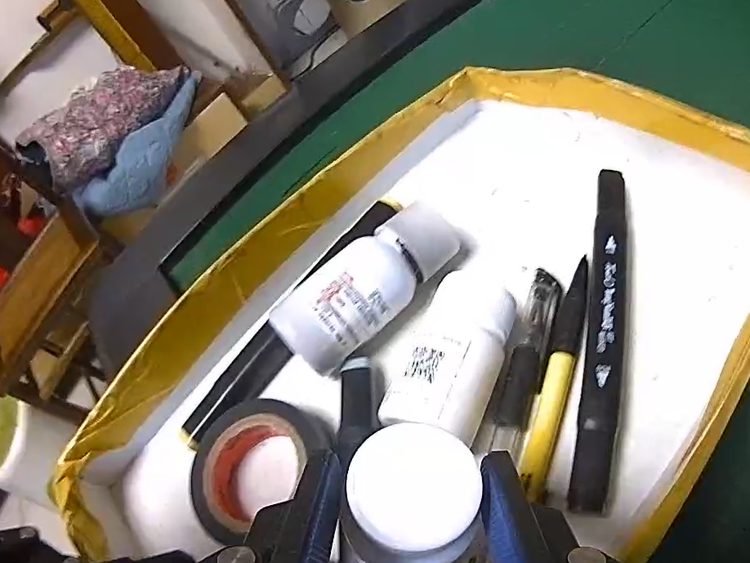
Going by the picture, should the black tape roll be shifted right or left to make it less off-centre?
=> Right.
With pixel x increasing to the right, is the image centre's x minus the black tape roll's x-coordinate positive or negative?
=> Positive.
